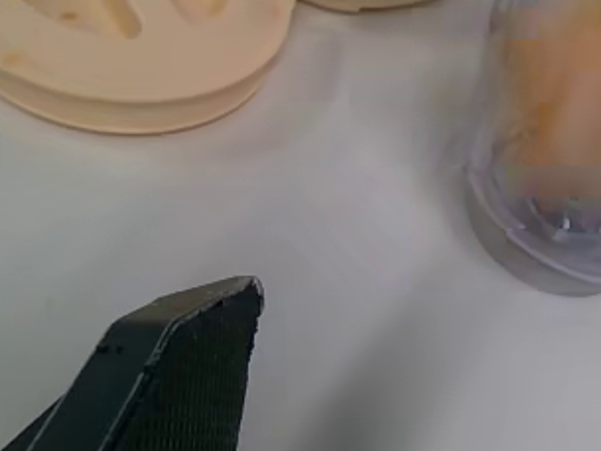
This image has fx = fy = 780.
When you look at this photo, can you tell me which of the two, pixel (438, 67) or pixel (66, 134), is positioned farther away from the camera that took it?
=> pixel (438, 67)
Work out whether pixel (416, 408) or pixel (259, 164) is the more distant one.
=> pixel (259, 164)
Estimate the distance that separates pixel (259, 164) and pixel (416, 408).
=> 106 millimetres
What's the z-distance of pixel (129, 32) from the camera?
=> 289 millimetres
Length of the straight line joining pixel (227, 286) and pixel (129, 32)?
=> 207 millimetres
